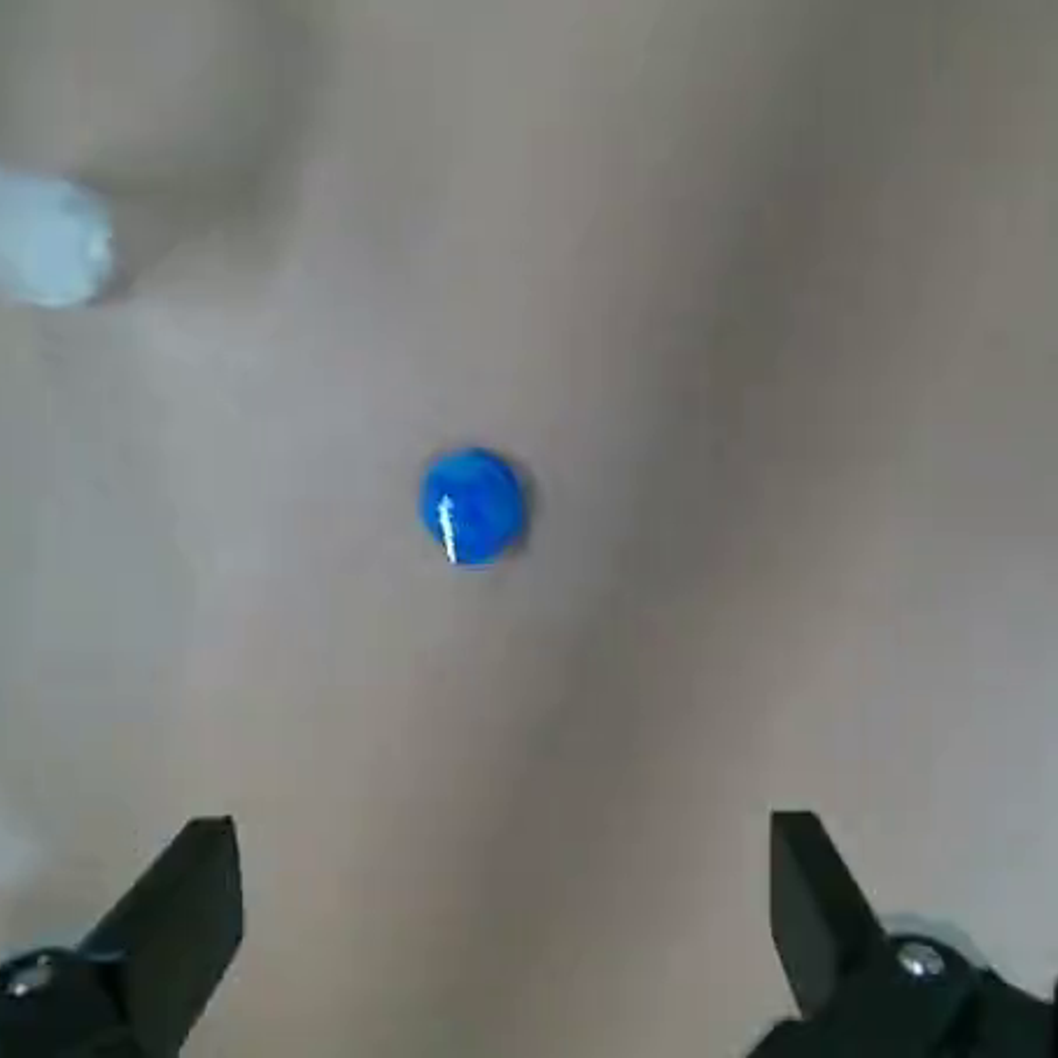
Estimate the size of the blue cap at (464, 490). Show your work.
True size ≈ 6.8 cm
Edge pixels: (441, 457), (506, 548)
Size in pixels = sqrt((506 - 441)^2 + (548 - 457)^2) = 112 px
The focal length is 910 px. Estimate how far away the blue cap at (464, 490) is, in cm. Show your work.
Depth = focal length * true size / size in pixels = 910 * 6.8 / 112 = 55.2 cm
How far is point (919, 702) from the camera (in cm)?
48.5
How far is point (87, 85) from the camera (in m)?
0.61
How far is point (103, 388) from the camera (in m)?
0.63
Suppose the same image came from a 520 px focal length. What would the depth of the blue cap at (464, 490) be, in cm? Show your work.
Depth = focal length * true size / size in pixels = 520 * 6.8 / 112 = 31.6 cm
